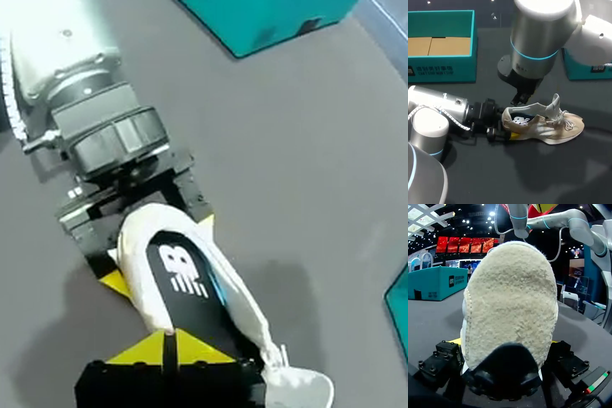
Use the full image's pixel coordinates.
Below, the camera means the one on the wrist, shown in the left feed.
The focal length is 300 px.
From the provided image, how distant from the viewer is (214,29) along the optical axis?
0.382m

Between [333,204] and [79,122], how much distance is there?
12.74 inches

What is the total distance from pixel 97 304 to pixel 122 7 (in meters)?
0.404

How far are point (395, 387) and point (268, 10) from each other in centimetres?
58.0

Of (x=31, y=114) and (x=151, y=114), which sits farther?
(x=31, y=114)

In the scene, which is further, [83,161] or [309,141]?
[309,141]

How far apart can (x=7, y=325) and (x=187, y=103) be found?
334mm

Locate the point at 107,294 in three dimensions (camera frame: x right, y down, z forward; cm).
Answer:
(-9.9, 9.4, 29.3)

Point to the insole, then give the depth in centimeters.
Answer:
(185, 277), 27.8 centimeters

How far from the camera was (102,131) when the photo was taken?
181 millimetres

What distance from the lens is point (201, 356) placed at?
9.6 cm

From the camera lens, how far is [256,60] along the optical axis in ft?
1.307

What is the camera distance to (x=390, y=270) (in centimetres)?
39.0

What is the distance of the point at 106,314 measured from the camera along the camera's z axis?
0.945ft

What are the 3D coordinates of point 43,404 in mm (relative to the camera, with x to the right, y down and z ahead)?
(-173, 223, 247)

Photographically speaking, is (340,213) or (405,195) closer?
(340,213)

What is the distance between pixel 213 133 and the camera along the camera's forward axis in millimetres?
358

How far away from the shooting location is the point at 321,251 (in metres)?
0.364
